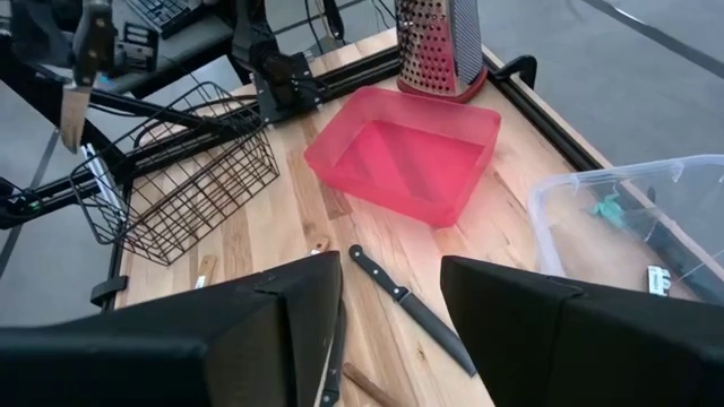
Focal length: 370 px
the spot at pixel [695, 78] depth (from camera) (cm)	167.1
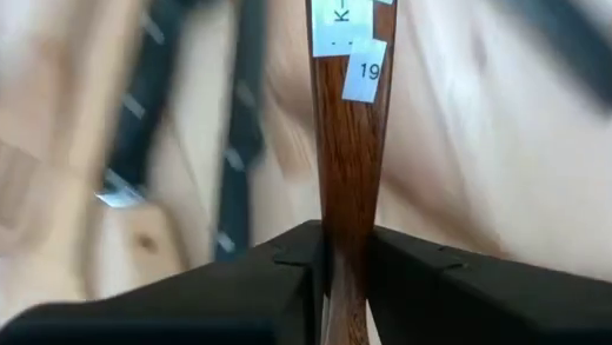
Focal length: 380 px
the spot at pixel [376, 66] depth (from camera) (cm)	8.1
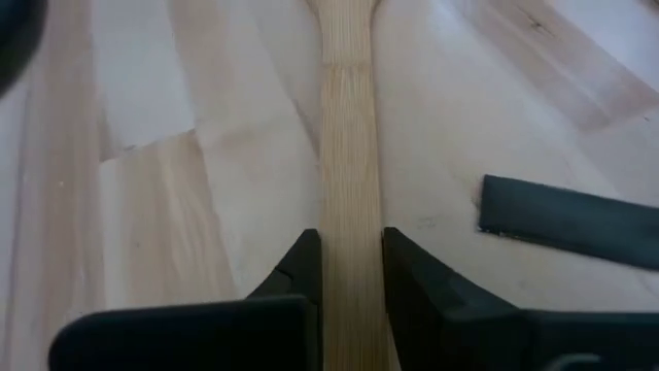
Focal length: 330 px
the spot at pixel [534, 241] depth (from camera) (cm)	11.7
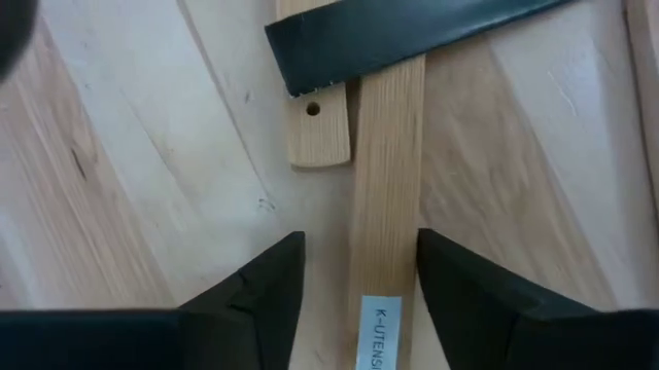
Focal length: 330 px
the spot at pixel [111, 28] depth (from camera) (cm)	10.1
